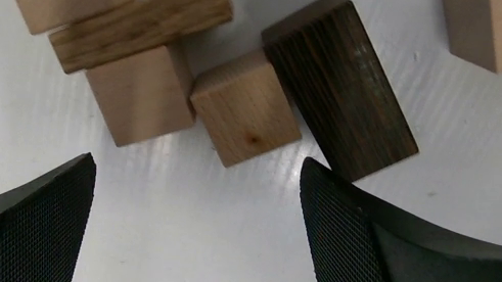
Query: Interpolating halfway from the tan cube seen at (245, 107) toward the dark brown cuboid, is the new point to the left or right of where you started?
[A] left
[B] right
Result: B
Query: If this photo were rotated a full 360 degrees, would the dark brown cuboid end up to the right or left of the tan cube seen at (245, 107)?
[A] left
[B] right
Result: B
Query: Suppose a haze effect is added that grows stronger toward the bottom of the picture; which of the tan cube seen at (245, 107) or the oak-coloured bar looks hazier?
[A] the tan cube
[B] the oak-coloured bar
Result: A
